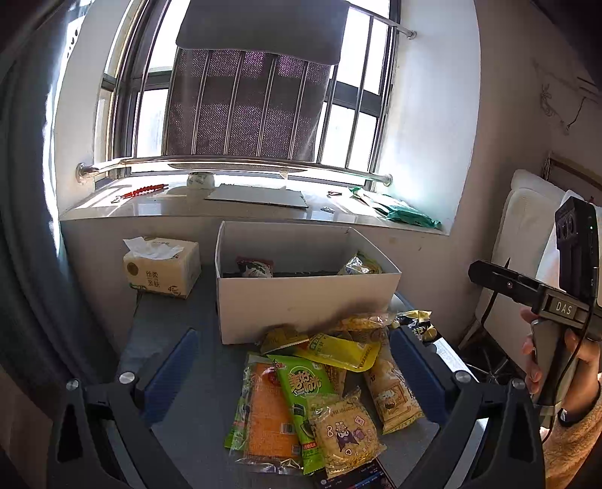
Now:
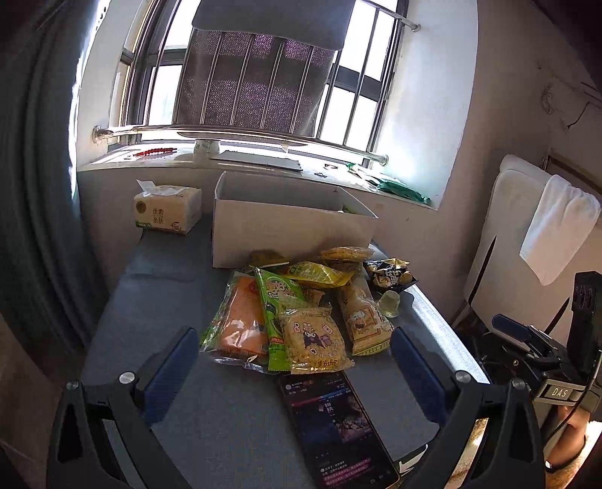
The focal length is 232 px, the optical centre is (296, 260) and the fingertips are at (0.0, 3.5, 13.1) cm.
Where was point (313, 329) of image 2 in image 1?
[345, 426]
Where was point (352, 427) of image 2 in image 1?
out of view
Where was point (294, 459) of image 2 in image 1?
out of view
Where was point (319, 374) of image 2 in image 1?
[355, 470]
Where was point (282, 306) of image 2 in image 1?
[311, 408]
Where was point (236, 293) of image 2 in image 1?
[256, 388]
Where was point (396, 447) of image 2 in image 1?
out of view
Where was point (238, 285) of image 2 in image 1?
[256, 376]
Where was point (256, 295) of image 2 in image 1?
[278, 388]
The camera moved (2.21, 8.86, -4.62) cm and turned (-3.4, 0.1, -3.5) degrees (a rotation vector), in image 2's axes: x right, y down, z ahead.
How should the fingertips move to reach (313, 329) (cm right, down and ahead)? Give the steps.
In image 1: (345, 426)
Lens distortion: too large to triangulate
Estimated depth ~ 24.9 cm
Right of the camera ~ 1.8 cm
Down from the camera ~ 7.6 cm
From the fingertips = (right, down, depth) - fingertips = (1.8, 7.6, 24.9) - (0.0, 3.5, 13.1) = (1.8, 4.1, 11.8) cm
Between the fingers? no
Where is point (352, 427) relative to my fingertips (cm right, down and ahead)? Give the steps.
In image 1: out of view, so can't triangulate
Estimated depth ~ 18.3 cm
Right of the camera ~ 5.6 cm
Down from the camera ~ 16.6 cm
From the fingertips = (right, down, depth) - fingertips = (5.6, 16.6, 18.3) - (0.0, 3.5, 13.1) = (5.6, 13.1, 5.2) cm
Between the fingers? no
